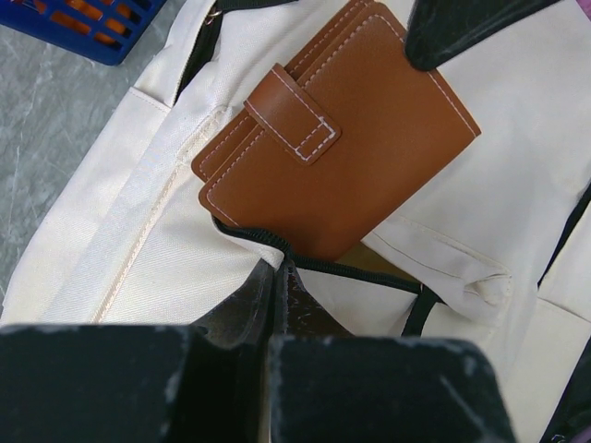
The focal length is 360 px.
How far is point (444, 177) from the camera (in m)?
0.239
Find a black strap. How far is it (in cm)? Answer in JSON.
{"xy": [428, 297], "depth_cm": 19.8}
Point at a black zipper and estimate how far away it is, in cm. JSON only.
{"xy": [253, 234], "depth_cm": 15.0}
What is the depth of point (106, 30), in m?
0.303
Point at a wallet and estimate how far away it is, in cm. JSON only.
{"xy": [343, 131], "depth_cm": 14.4}
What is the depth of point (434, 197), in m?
0.237
